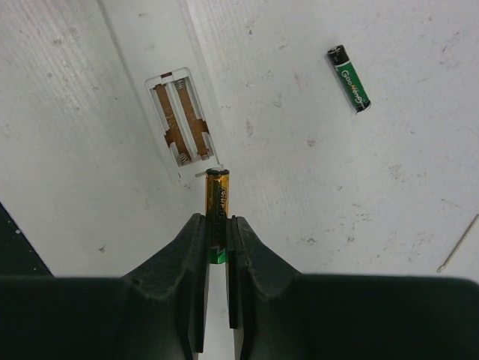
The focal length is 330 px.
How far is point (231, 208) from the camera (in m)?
0.22
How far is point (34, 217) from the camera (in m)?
0.20
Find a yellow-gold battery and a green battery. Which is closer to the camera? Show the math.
Yellow-gold battery: at (215, 174), depth ≈ 13.5 cm
Green battery: at (337, 54), depth ≈ 19.0 cm
Depths: 13.5 < 19.0
Closer to the camera: yellow-gold battery
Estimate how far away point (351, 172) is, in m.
0.23
